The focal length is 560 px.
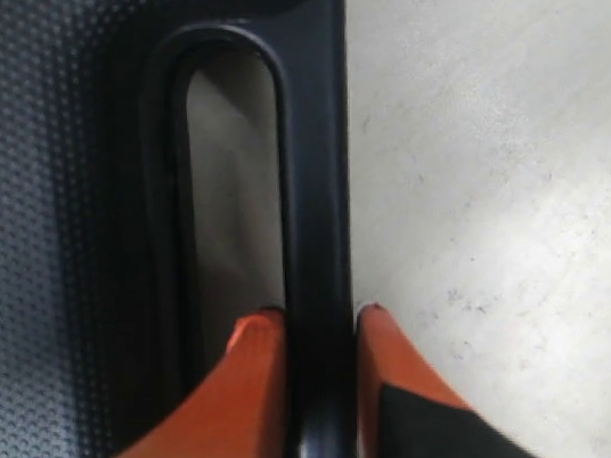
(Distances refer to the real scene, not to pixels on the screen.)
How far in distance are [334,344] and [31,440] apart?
62 millimetres

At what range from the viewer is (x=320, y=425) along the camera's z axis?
0.394 feet

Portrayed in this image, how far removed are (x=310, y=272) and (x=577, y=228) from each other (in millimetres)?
87

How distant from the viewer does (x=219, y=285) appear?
0.149 metres

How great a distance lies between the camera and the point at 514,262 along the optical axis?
6.25 inches

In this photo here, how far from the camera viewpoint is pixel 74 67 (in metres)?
0.102

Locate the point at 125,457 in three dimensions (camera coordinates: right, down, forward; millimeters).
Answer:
(-21, 26, 68)

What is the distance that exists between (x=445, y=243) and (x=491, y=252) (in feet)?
0.044

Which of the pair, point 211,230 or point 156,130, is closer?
point 156,130

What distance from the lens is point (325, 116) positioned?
0.111 m

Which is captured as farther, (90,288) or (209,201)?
(209,201)

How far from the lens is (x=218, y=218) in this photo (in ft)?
0.483

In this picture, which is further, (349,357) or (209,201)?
(209,201)

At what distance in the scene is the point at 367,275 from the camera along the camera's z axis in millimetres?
158

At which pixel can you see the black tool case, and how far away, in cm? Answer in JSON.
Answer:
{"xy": [56, 181], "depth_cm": 10.5}

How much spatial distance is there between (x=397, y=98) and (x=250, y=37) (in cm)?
5.4

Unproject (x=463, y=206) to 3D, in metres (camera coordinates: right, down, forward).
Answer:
(0.044, -0.006, 0.156)

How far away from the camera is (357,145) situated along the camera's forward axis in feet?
0.496
